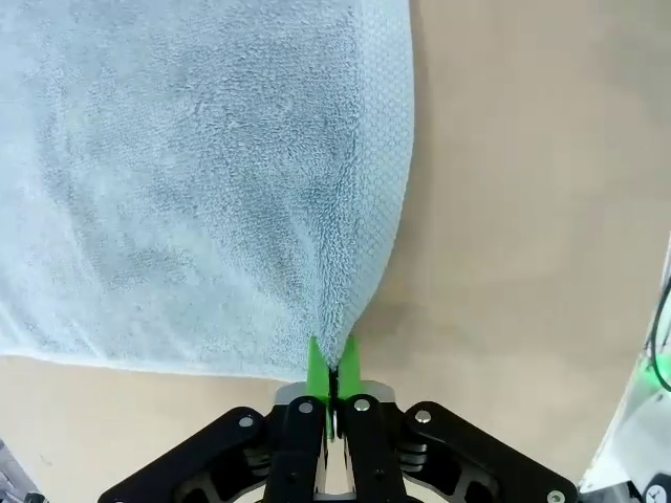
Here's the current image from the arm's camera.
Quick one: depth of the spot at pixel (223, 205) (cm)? The camera is 15.0 centimeters from the spot at pixel (223, 205).
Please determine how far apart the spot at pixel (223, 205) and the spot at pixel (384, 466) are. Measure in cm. Just about 11.5 centimeters.
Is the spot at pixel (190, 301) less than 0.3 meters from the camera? yes
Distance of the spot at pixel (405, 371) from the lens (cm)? Maybe 17.1 centimeters.
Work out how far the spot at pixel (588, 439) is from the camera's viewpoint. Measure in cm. Looks like 17.9 centimeters.
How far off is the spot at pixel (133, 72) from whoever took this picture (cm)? It's 13.2 centimeters away.
